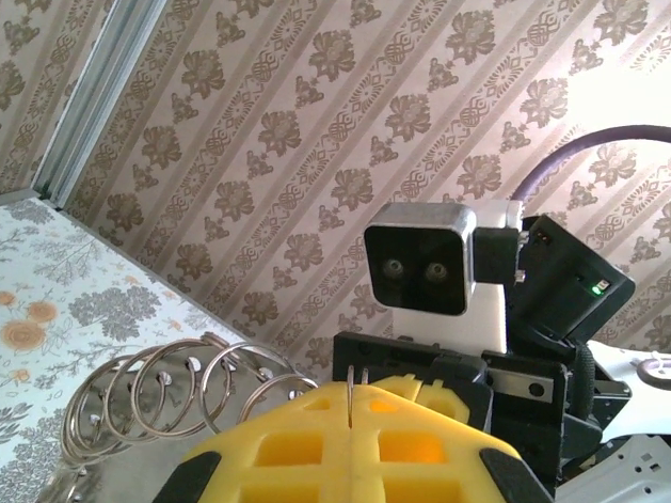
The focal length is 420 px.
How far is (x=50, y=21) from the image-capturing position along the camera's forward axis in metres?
0.50

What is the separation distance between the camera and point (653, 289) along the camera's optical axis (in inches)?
26.08

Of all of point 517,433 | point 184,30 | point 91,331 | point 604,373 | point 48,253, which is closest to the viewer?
point 517,433

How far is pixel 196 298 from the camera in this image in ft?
2.46

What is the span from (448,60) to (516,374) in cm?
52.6

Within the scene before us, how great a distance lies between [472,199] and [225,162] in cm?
39.1

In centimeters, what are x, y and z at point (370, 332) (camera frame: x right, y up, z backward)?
(6.3, -14.3, -73.7)

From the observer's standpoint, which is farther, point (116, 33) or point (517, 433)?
point (116, 33)

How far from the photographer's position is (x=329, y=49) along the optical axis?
0.59m

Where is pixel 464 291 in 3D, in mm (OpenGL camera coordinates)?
(51, -15, -162)

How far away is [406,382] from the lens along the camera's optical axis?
0.525 feet

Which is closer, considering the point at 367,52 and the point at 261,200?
the point at 367,52

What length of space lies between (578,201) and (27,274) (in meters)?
0.77

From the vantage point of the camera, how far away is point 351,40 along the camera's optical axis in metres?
0.58

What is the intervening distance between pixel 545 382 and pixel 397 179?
1.656ft

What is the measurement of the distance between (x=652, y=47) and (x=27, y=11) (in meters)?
0.77

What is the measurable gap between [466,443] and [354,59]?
1.997ft

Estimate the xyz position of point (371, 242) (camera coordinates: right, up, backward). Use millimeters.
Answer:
(15, 4, -170)

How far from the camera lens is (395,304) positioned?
0.592 ft

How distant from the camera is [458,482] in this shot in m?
0.06

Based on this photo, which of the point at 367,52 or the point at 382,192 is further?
the point at 382,192

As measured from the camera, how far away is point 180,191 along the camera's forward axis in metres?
0.69

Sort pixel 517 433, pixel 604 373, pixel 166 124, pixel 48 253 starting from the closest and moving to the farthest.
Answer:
1. pixel 517 433
2. pixel 604 373
3. pixel 48 253
4. pixel 166 124
